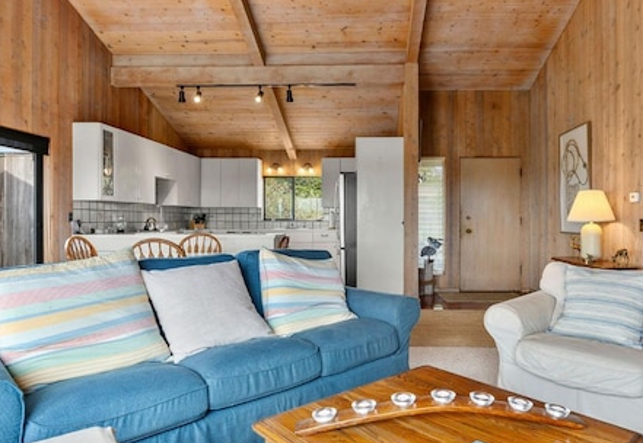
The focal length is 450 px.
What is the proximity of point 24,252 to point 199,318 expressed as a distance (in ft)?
10.9

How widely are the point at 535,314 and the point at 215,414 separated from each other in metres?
1.75

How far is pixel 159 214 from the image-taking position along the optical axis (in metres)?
6.76

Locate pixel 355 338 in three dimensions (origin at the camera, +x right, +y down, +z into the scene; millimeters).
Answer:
(163, 570, 2220)

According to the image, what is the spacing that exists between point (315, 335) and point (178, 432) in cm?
77

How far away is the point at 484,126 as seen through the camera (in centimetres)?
632

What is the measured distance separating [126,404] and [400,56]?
195 inches

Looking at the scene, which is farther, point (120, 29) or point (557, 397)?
point (120, 29)

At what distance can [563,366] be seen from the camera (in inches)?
84.1

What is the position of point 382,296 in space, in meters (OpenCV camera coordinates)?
(0.35, 0.43, 2.62)

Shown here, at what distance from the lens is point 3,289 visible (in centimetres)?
169

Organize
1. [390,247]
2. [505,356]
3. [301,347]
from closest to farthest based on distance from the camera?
[301,347]
[505,356]
[390,247]

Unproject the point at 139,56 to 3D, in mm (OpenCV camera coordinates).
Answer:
(-2256, -2050, 5562)

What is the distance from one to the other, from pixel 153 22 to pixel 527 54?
14.5 feet

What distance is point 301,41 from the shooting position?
5288 millimetres

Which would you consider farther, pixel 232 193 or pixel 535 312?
pixel 232 193

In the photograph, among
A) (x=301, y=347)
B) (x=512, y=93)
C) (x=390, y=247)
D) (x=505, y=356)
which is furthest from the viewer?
(x=512, y=93)

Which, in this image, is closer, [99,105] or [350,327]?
[350,327]

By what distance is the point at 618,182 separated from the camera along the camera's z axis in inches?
156

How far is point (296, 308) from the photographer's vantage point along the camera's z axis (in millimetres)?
2415

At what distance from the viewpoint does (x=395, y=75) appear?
213 inches

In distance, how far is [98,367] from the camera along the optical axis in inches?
68.2

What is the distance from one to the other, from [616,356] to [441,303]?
3290mm
